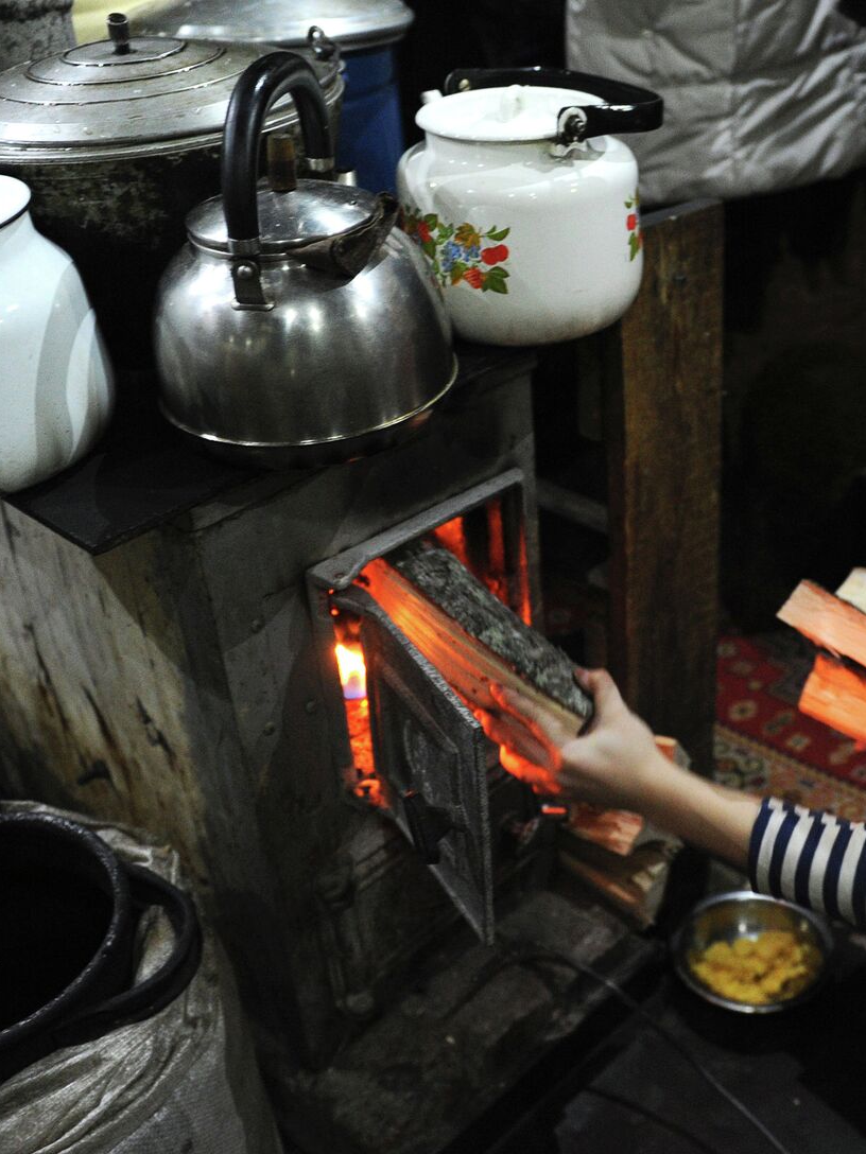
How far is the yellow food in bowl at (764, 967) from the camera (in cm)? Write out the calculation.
Opposite edges: (695, 976), (819, 949)
True size ≈ 30.2 cm
Size in the image = √((819 - 695)² + (976 - 949)²) = 127 px
Focal length ≈ 1290 px
Depth = focal length · true size / size in the image = 1290 · 30.2 / 127 = 306.8 cm
